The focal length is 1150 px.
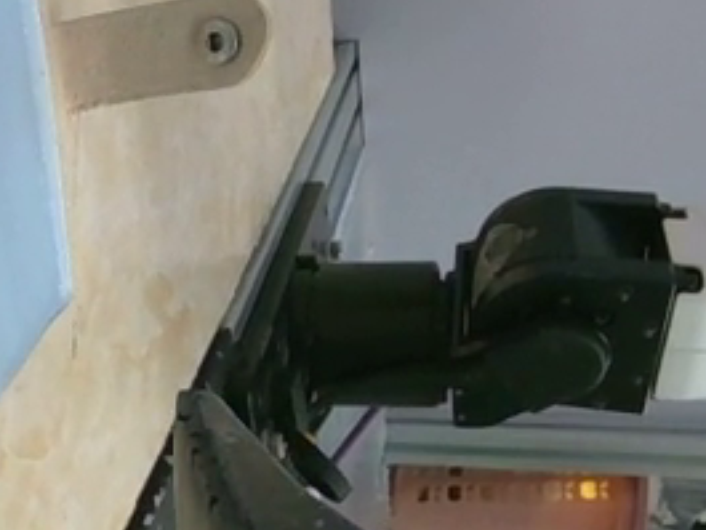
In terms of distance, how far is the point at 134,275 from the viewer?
0.320m

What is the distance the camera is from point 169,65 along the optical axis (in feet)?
0.855

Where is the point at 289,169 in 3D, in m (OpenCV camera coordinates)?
(-0.032, -0.046, 0.561)

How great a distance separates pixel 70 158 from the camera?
0.891 ft

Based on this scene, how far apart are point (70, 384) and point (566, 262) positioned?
0.778 ft

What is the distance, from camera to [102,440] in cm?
29.6

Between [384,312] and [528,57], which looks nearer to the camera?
[384,312]

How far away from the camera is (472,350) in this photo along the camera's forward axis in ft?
1.562

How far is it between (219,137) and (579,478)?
0.550 meters

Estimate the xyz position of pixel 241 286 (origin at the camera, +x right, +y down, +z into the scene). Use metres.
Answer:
(-0.045, 0.008, 0.458)

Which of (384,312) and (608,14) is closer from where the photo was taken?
(384,312)

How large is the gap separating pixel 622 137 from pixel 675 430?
203 millimetres

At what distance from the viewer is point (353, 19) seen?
0.781 metres

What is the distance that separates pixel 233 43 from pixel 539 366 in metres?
0.244

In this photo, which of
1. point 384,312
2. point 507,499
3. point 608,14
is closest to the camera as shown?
point 384,312

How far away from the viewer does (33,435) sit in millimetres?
248

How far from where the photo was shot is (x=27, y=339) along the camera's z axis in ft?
0.748

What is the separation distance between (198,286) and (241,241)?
6.4 cm

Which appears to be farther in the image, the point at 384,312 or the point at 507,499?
the point at 507,499

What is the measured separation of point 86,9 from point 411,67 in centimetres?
52.5

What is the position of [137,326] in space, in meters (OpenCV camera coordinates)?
(-0.061, 0.017, 0.324)

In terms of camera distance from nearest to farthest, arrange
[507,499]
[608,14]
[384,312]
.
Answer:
1. [384,312]
2. [608,14]
3. [507,499]

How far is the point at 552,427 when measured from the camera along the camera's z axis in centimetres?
87.5
